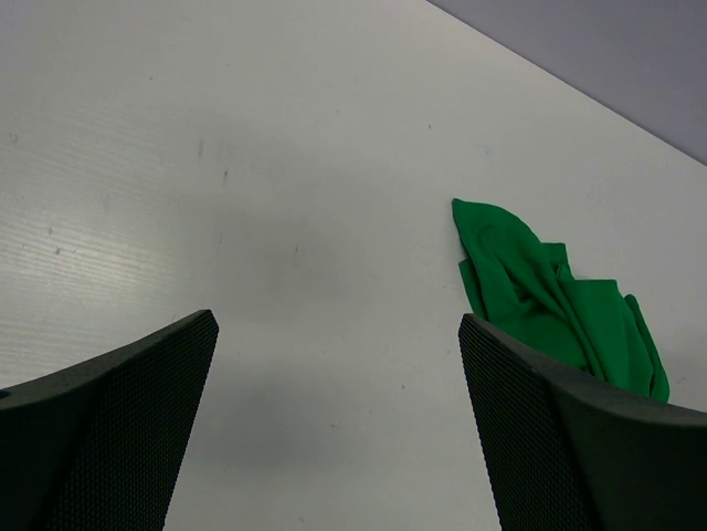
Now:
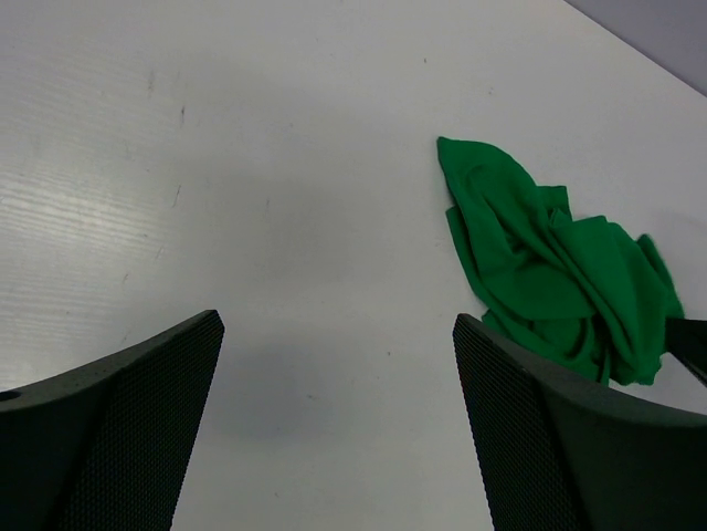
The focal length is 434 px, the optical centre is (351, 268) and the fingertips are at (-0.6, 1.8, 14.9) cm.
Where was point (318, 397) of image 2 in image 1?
[335, 427]
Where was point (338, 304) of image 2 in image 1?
[358, 343]
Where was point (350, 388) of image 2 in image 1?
[367, 420]
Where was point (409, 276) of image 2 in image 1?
[424, 320]
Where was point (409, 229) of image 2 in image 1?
[425, 279]
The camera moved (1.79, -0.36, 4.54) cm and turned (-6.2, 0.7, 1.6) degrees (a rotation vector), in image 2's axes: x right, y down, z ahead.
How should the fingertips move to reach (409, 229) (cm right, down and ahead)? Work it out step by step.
Same point in image 1: (425, 279)
Lens distortion: small, but the point shifts too little to triangulate reliably
Estimated depth: about 38.8 cm
Right of the camera = (x - centre x) * depth / focal length = (409 - 351) * 38.8 / 434 = 5.2 cm
Down from the camera = (y - centre y) * depth / focal length = (229 - 268) * 38.8 / 434 = -3.5 cm
Offset = (right, down, depth) - fingertips = (5.2, -3.5, 38.8) - (-0.6, 1.8, 14.9) = (5.8, -5.3, 23.9) cm
Is that point where the fingertips would close? no
